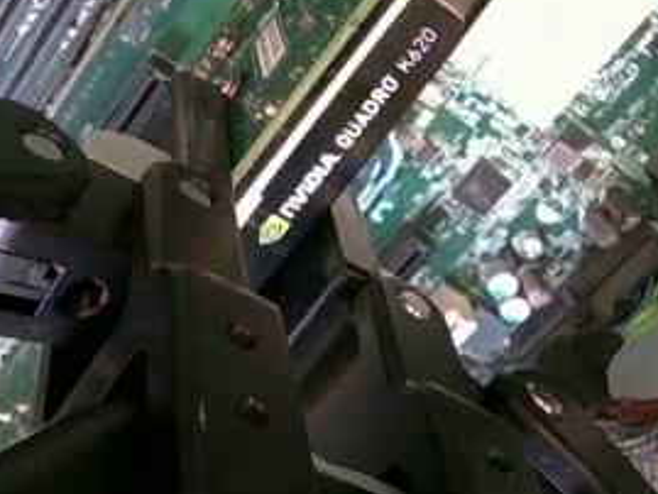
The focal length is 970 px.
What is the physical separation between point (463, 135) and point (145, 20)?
0.279ft

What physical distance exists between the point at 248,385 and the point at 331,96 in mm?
49

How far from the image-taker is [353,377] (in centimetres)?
11.9

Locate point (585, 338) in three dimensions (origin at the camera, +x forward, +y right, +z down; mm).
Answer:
(227, 57, 20)

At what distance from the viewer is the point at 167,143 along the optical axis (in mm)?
136

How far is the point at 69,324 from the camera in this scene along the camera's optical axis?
0.109 m

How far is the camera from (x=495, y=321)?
0.272m

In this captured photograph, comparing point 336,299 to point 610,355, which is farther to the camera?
point 610,355

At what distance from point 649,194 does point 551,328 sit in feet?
0.142

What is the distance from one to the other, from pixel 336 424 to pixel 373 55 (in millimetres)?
46

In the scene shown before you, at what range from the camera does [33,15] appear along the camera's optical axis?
0.224m

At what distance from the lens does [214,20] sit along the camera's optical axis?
231mm

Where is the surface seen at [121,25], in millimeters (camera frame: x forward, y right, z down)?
(228, -50, -54)

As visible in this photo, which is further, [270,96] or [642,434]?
[642,434]

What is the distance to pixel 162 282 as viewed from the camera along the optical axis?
3.74 inches

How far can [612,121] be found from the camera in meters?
0.252

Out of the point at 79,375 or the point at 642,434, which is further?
the point at 642,434
